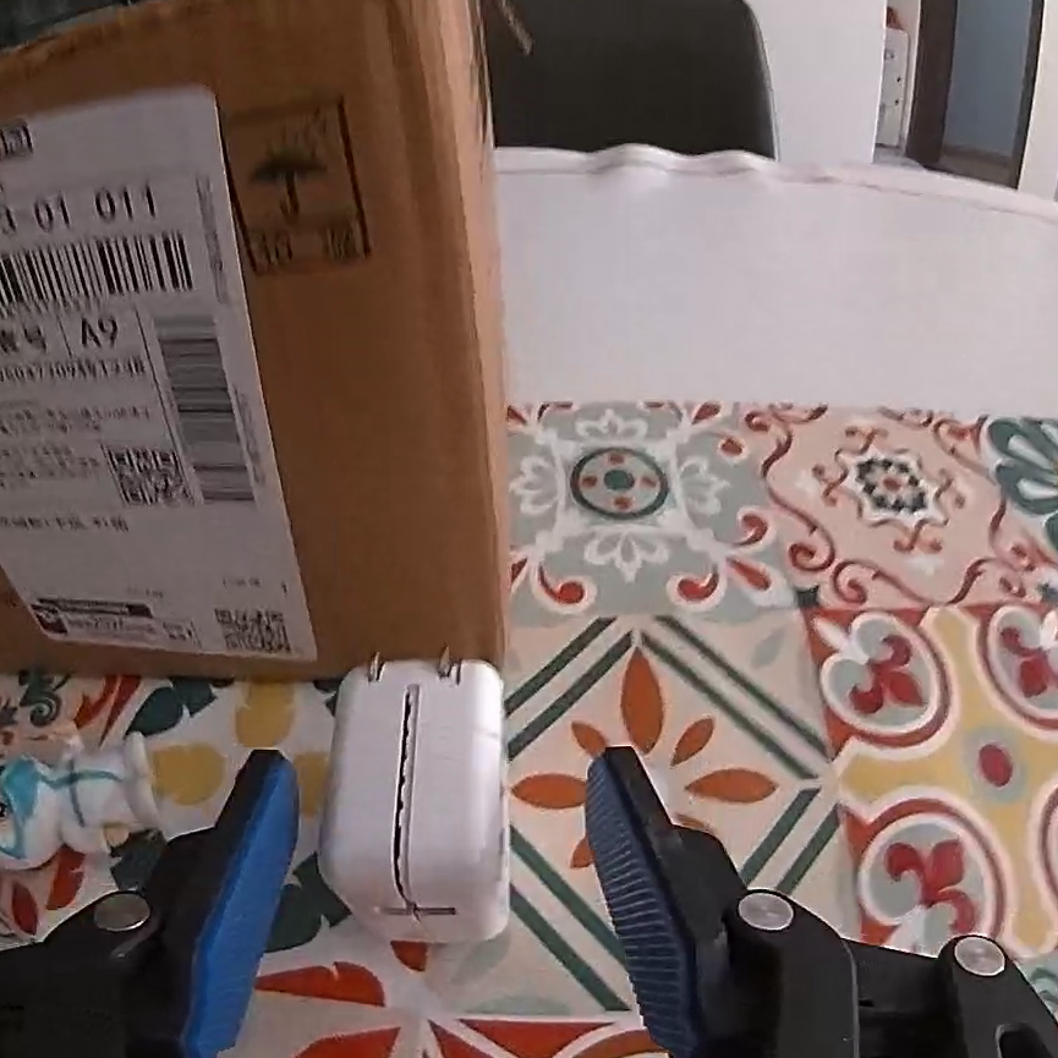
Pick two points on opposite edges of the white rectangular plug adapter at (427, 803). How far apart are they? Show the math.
True size ≈ 3.0 cm
Opposite edges: (324, 806), (507, 801)
Size in pixels = √((507 - 324)² + (806 - 801)²) = 183 px
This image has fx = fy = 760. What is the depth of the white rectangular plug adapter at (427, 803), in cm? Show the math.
Distance = focal length × true size / size in pixels = 760 × 3.0 / 183 = 12.5 cm
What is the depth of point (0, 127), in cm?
8.0
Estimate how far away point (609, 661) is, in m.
0.18
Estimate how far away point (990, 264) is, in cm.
31.6
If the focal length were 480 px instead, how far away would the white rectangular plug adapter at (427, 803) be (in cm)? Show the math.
Distance = focal length × true size / size in pixels = 480 × 3.0 / 183 = 7.9 cm
